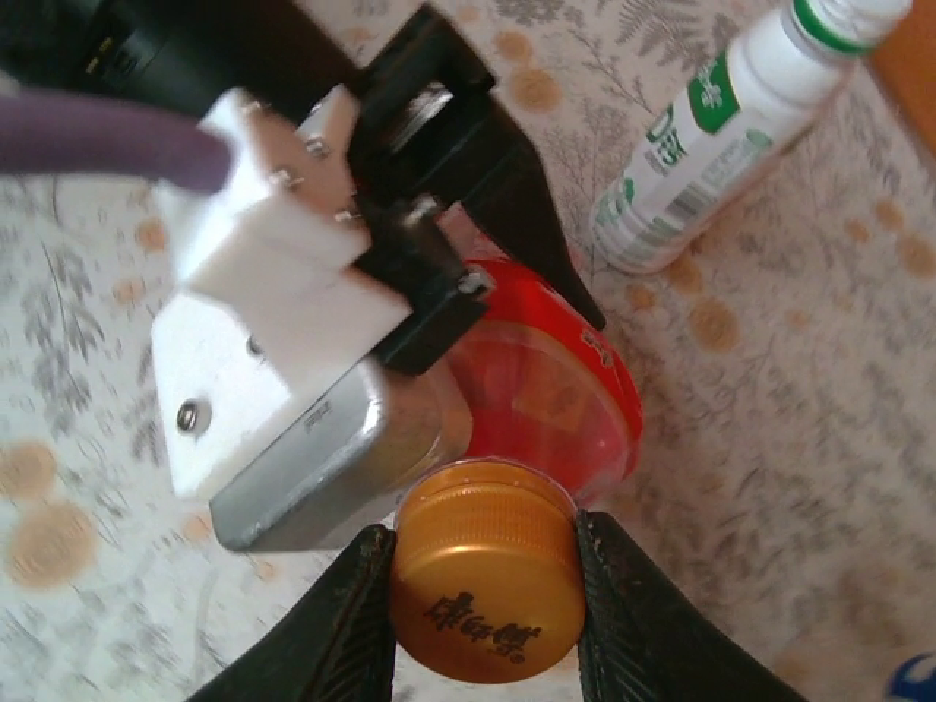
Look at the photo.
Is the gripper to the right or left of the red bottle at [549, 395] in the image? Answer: left
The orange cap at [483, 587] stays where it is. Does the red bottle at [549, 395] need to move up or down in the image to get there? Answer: down
